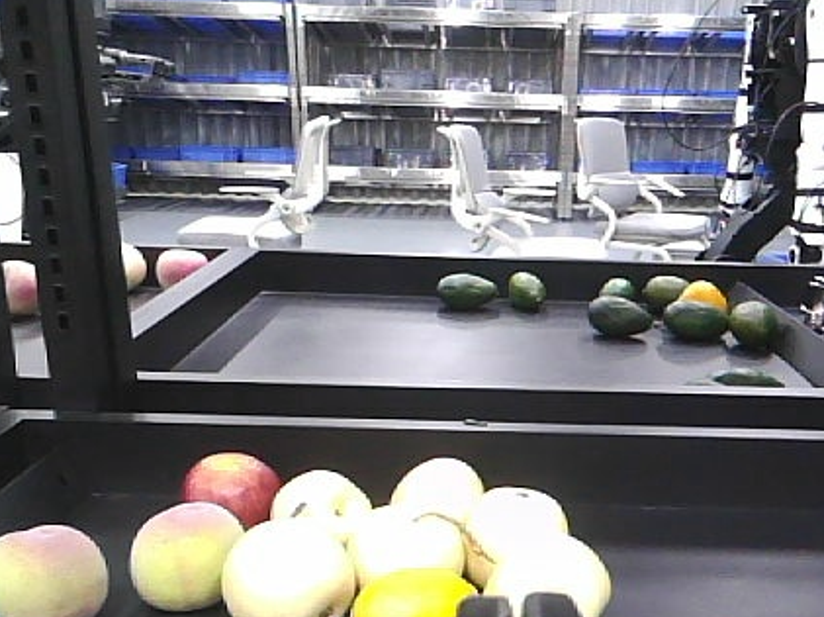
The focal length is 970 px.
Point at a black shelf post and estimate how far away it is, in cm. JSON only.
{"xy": [47, 18], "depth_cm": 77.5}
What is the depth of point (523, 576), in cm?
62.3
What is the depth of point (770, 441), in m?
0.860
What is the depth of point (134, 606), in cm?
69.7
